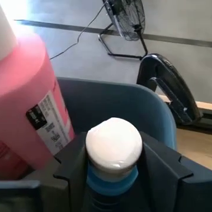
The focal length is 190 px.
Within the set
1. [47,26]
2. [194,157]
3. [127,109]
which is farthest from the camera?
[47,26]

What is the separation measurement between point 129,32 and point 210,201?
1453 millimetres

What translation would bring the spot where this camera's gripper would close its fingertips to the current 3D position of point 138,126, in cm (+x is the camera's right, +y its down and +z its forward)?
(2.5, 0.1, 6.6)

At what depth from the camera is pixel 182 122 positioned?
8.29 inches

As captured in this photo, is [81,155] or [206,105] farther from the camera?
[206,105]

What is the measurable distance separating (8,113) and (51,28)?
1828 millimetres

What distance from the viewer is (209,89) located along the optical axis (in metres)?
1.329

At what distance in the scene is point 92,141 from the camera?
0.287ft

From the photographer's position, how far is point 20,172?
6.62 inches

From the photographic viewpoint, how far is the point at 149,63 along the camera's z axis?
0.759ft

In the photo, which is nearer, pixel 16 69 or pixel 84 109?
pixel 16 69

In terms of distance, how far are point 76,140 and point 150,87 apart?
0.178 metres

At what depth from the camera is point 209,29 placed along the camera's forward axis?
1.713 meters

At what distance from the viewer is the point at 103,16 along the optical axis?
1785mm

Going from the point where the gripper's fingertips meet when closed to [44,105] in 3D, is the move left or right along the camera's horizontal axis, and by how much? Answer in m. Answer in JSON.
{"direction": "left", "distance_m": 0.037}

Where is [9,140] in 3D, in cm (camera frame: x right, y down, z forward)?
(-5.6, 2.0, 10.8)

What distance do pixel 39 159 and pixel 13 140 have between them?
3.3 cm

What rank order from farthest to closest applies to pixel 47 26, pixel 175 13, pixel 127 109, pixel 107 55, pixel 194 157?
pixel 175 13 → pixel 47 26 → pixel 107 55 → pixel 194 157 → pixel 127 109

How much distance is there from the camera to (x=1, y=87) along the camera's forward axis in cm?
7.8

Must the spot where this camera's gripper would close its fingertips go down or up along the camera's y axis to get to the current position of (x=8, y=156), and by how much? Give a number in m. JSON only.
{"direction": "down", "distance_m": 0.021}

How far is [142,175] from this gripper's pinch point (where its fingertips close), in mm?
28

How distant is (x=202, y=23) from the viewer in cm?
175.9

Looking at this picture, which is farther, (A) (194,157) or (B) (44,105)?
(A) (194,157)

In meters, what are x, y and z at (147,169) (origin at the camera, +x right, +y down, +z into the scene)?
(0.018, 0.027, 0.083)

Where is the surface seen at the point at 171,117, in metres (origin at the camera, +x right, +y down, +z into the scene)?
(0.045, 0.008, 0.134)

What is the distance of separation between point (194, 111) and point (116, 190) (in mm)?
133

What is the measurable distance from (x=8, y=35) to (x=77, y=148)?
5.6 cm
